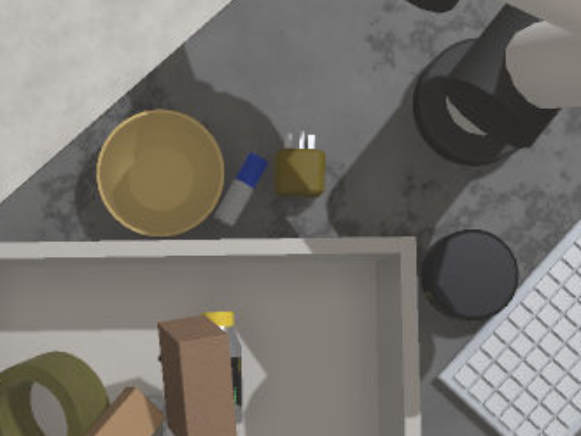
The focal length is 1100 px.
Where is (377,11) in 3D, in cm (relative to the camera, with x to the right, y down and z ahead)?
(8.2, -19.8, 109.0)

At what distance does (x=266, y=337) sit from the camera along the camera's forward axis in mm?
1045

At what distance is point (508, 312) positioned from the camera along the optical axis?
105.9 cm

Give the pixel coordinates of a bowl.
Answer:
(160, 172)

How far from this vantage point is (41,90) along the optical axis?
1.841 metres

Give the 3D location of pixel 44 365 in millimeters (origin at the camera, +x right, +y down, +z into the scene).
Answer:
(-214, 128, 943)

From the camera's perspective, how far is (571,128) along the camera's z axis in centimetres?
109.8

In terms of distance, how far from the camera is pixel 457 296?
3.394 feet

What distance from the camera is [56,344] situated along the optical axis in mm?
1023

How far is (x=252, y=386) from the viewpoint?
1.039m

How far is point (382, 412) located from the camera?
103.2 cm
